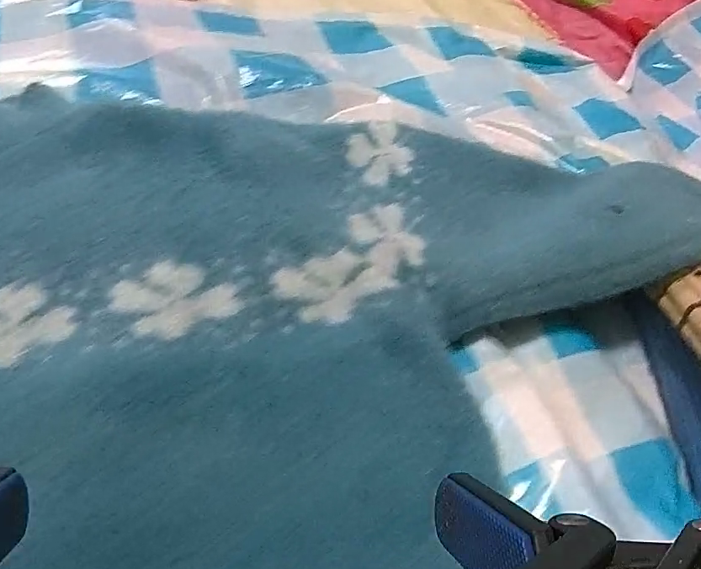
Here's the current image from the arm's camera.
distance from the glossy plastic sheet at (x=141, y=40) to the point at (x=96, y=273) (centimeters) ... 23.3
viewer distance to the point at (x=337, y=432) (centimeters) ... 24.3
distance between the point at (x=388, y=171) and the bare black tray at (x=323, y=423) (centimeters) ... no bare black tray in view
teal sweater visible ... yes
